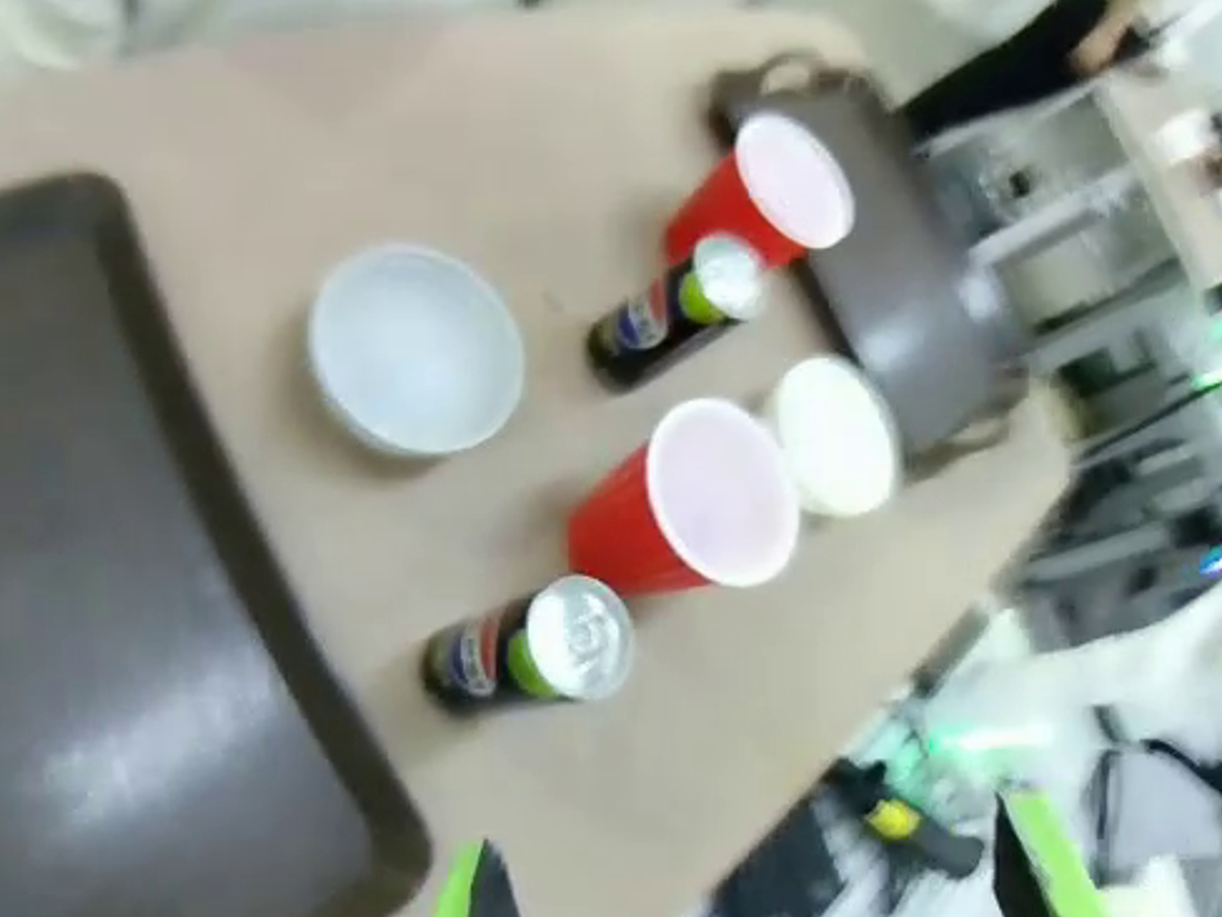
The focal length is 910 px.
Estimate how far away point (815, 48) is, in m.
0.881
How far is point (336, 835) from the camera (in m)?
0.374
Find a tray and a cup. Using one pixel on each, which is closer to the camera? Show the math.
Tray: pixel (161, 805), depth ≈ 32.4 cm
Cup: pixel (694, 509), depth ≈ 44.8 cm
Depths: 32.4 < 44.8
Answer: tray
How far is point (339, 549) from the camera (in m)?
0.422
